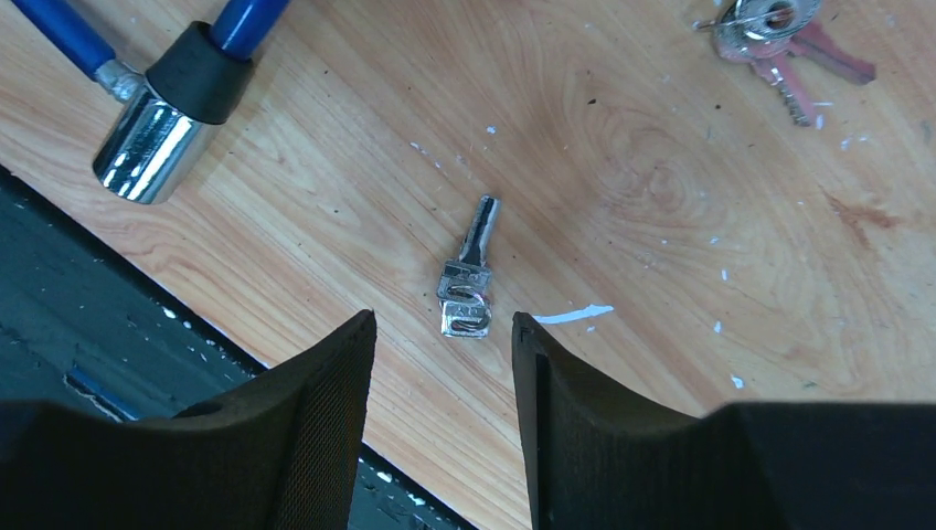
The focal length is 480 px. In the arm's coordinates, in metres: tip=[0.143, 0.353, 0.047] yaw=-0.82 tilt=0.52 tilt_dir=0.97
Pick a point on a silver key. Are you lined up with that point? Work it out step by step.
Silver key: at (466, 273)
Spot straight below the gripper: (455, 293)
Gap right in the picture ~ 0.005 m
Gap up in the picture ~ 0.008 m
Picture right, in the arm's axes = (cos(yaw), sin(yaw)) = (cos(-0.82), sin(-0.82)) = (0.682, -0.731)
Picture up, in the arm's axes = (-sin(yaw), cos(yaw)) = (0.731, 0.682)
Move = gap right * picture right + gap up * picture up = 0.005 * (0.682, -0.731) + 0.008 * (0.731, 0.682) = (0.009, 0.002) m
Goal = tip + move = (0.143, 0.353) + (0.009, 0.002) = (0.152, 0.355) m
Distance to move = sqrt(0.009**2 + 0.002**2) = 0.009 m
Lined up (within 0.02 m)? 0.009 < 0.02, so yes
